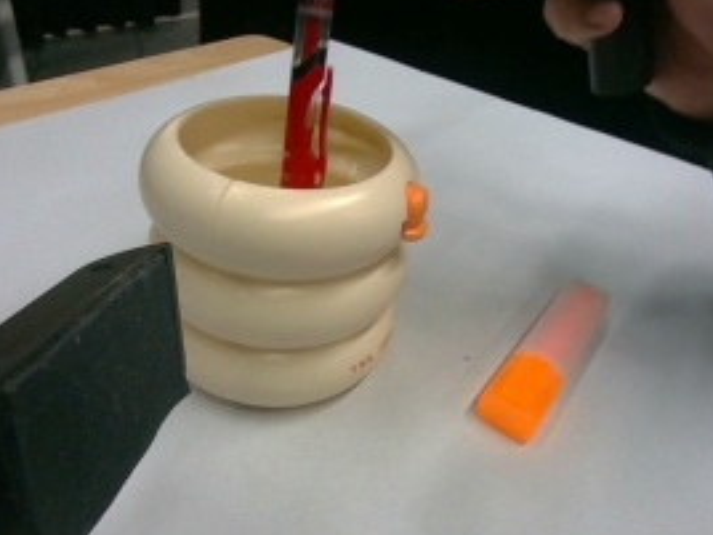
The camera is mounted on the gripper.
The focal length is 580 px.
Q: To push the red pen located at [309, 91] closer to the highlighter located at [549, 357], which way in the camera image should the gripper shove it, left or right?
A: right
Q: Someone faces the lens and wants the highlighter located at [549, 357]. Starting from the red pen located at [309, 91], which way should they reach, their right or left?
A: left
